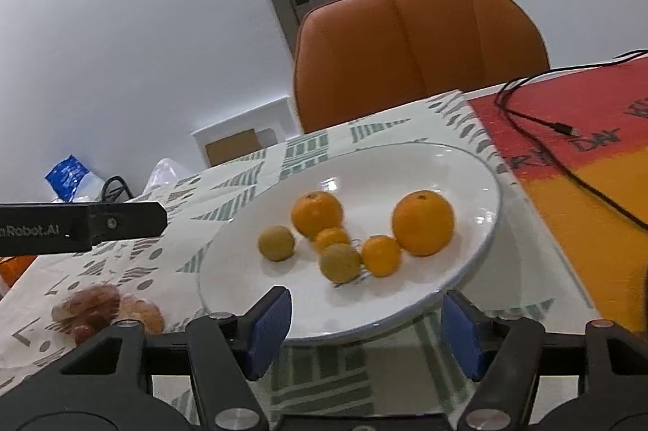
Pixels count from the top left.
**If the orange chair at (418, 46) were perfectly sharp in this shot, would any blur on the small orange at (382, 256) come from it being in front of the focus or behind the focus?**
In front of the focus.

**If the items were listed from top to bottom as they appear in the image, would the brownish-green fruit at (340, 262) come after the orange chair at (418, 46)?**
Yes.

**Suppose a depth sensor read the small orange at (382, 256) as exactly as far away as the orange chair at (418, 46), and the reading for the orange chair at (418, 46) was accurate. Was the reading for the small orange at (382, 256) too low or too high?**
Too high.

